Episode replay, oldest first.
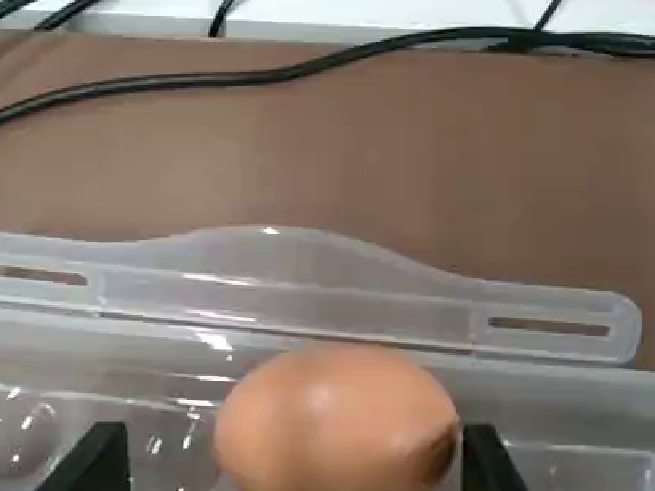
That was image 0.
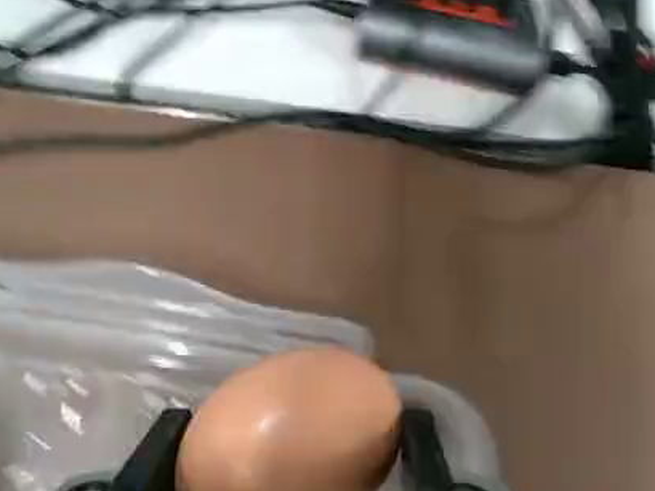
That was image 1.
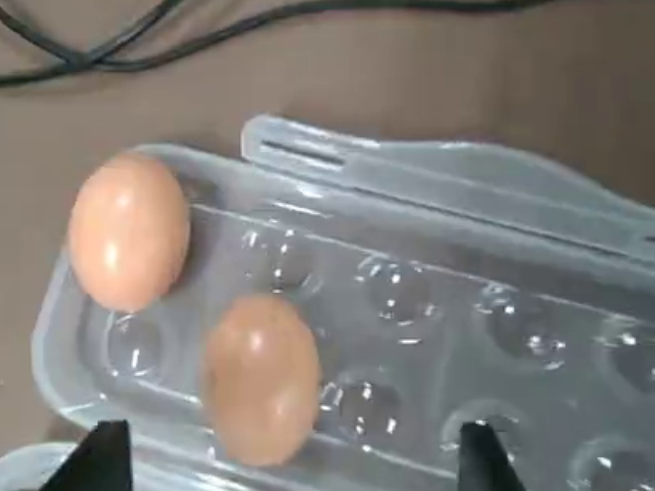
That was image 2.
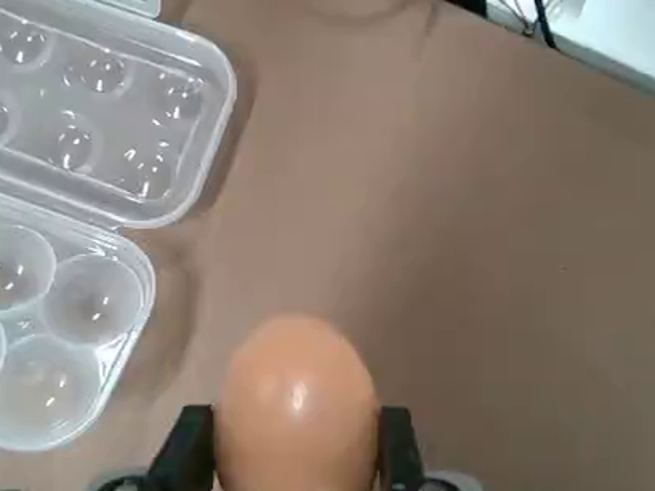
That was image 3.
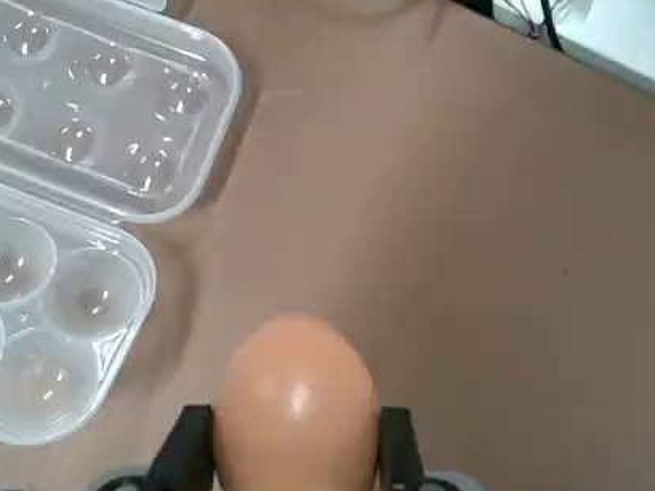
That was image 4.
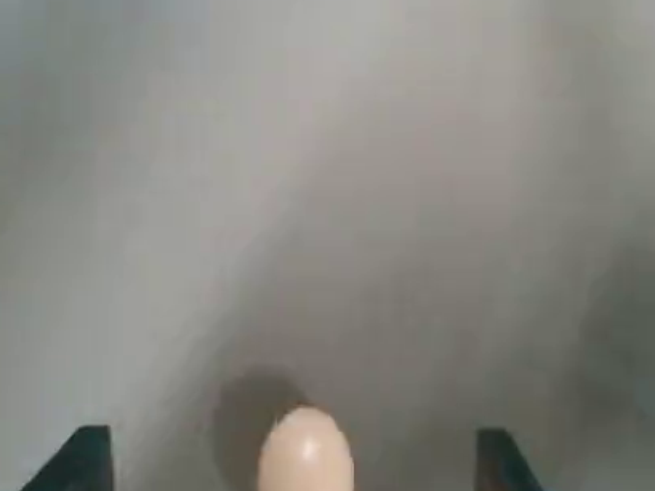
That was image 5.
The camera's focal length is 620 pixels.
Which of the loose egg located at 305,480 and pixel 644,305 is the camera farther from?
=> pixel 644,305
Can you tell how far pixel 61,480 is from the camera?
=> 4.6in
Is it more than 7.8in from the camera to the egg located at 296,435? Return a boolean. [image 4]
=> false
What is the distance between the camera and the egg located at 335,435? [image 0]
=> 5.3in
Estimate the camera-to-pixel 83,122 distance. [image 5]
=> 11.0in
